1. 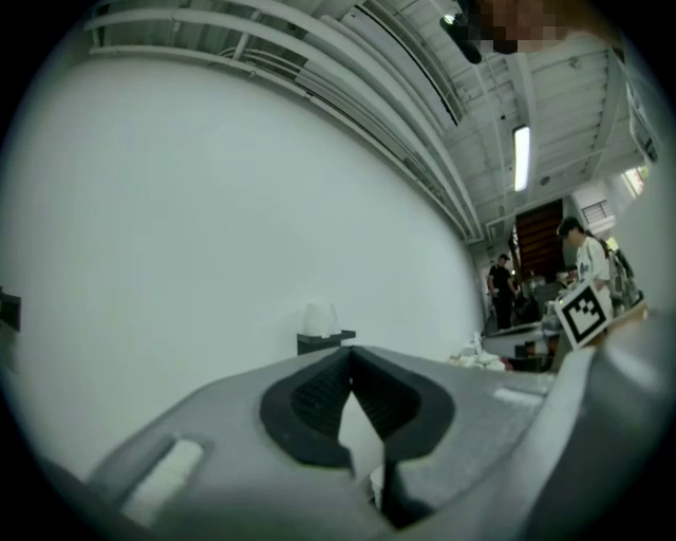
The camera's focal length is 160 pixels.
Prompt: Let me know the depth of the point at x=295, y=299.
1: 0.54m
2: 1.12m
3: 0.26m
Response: 1

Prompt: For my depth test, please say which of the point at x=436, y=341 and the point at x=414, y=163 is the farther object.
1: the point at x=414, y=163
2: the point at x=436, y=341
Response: 1

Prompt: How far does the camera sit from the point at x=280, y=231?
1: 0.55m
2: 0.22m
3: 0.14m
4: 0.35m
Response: 1

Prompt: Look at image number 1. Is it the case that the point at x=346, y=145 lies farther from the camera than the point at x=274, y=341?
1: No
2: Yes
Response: 2

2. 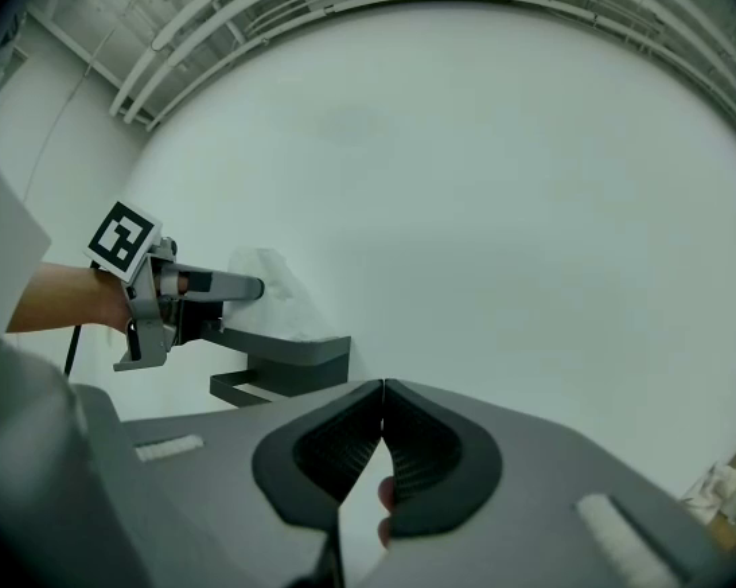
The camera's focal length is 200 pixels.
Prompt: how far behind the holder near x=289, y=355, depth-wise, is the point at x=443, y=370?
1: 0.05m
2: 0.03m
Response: 1

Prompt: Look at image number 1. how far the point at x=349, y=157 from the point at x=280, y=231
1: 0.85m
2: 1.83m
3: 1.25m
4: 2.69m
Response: 1

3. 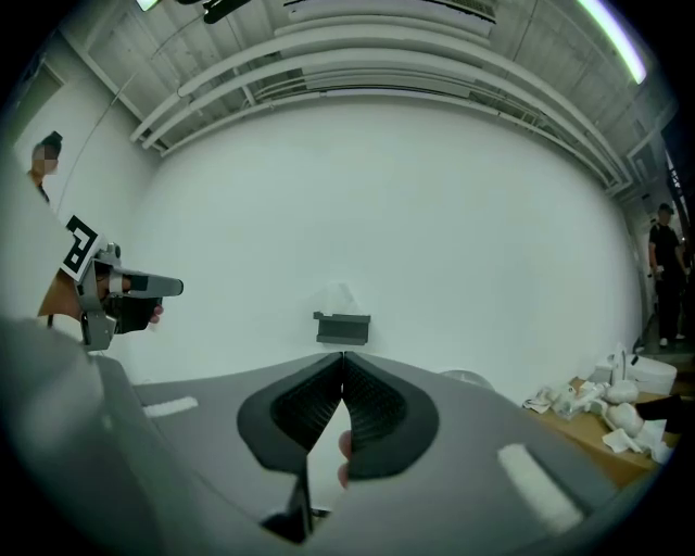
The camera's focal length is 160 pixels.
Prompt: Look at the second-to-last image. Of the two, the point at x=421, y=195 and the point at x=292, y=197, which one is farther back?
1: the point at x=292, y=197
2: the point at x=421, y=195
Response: 1

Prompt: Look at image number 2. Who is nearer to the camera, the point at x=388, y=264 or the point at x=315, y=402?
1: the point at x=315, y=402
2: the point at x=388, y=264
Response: 1

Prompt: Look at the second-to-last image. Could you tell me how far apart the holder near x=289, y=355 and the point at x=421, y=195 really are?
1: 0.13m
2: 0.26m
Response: 2

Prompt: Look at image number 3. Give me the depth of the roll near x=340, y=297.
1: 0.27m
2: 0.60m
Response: 2

